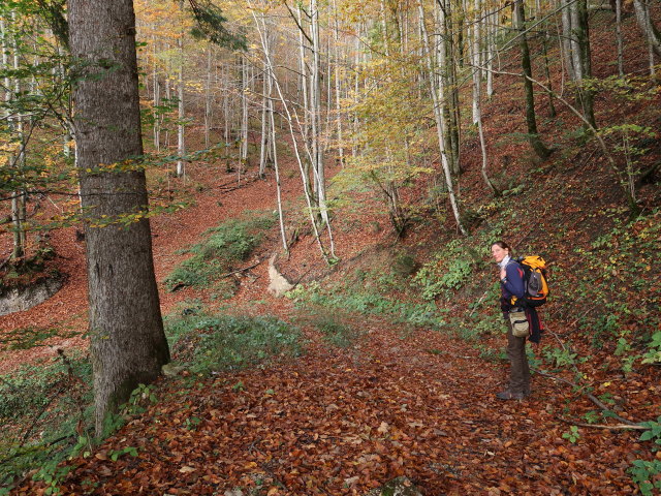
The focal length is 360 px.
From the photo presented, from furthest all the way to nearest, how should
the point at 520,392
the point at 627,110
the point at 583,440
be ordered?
the point at 627,110, the point at 520,392, the point at 583,440

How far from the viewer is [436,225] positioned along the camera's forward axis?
12.2m

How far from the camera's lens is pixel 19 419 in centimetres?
721

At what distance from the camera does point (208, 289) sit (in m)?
15.1

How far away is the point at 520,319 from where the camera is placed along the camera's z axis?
485cm

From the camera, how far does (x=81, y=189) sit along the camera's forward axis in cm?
438

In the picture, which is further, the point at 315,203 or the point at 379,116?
the point at 315,203

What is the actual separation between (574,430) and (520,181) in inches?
343

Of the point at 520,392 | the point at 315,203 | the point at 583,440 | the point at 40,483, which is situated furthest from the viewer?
the point at 315,203

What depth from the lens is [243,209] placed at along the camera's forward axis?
22.4 metres

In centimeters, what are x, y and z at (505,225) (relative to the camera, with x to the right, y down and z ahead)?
(483, -61, 982)

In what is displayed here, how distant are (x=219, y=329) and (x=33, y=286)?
35.8ft

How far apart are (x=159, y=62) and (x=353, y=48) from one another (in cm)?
1440

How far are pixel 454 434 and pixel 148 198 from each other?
482cm

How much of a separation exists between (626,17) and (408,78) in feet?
51.6

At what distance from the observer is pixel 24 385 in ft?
26.0

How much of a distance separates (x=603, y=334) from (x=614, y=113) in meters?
7.87

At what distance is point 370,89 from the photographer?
9.31 meters

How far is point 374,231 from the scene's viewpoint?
48.0 feet

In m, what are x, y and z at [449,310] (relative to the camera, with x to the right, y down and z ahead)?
(3.04, 1.59, 9.06)

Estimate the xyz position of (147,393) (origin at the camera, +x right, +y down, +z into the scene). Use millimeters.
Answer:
(-2346, 1857, 4559)

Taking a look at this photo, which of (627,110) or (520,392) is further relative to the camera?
(627,110)

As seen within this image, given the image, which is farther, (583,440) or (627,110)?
(627,110)
